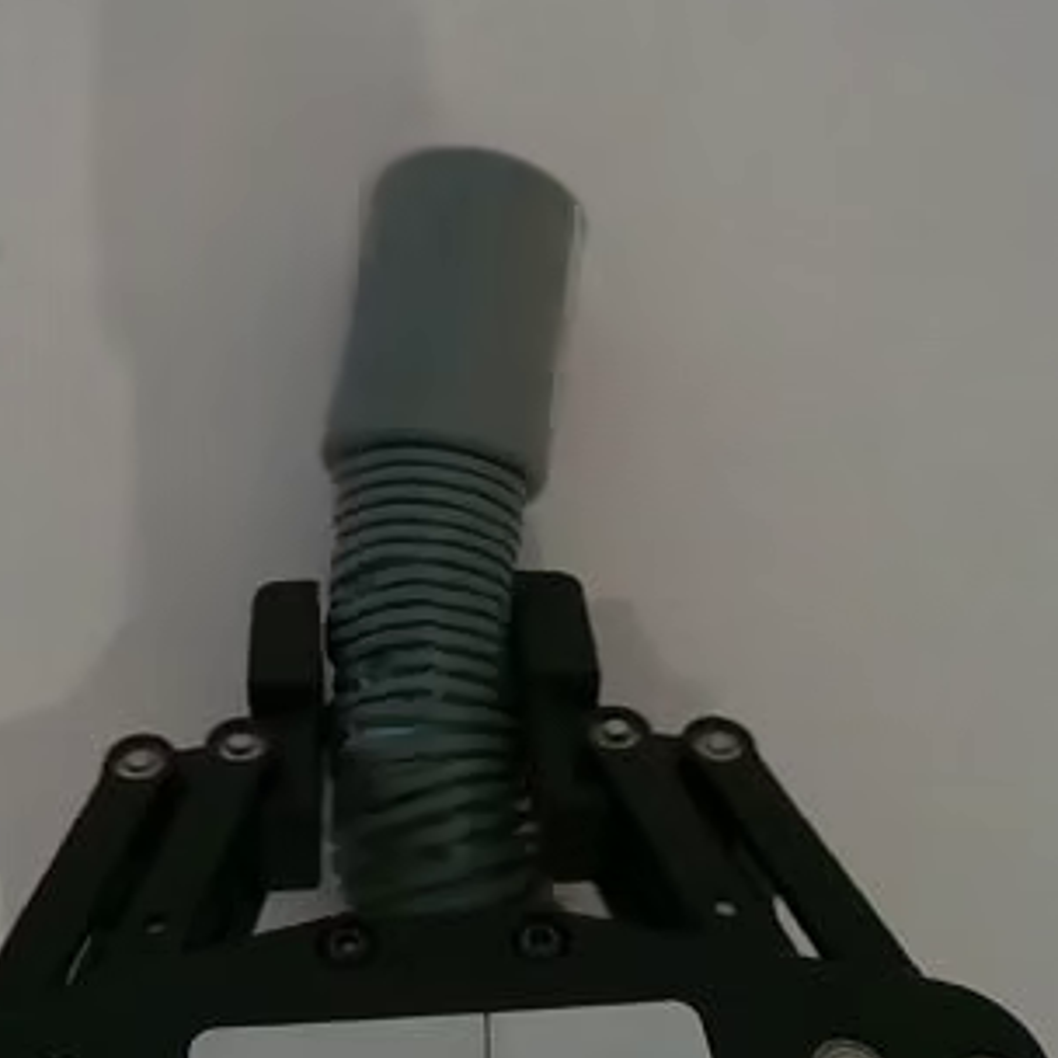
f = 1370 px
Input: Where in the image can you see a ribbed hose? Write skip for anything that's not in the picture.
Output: (x=419, y=562)
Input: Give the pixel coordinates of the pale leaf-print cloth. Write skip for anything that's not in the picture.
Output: skip
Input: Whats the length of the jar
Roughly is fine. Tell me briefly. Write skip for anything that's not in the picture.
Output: skip
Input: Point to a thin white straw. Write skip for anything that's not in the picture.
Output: skip
